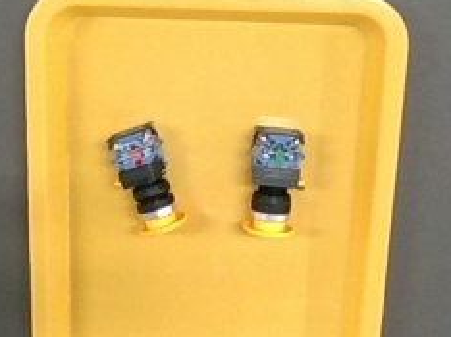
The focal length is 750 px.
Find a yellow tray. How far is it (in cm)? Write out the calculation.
Pixel: (199, 322)
Edges: (30, 200), (390, 211)
Size in the image = sqrt((390 - 30)**2 + (211 - 200)**2) = 360 px
Actual size ~ 26.2 cm
Depth = focal length * actual size / size in the image = 750 * 26.2 / 360 = 54.6 cm
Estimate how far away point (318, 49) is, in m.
0.538
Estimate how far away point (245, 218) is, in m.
0.571
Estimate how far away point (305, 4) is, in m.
0.510
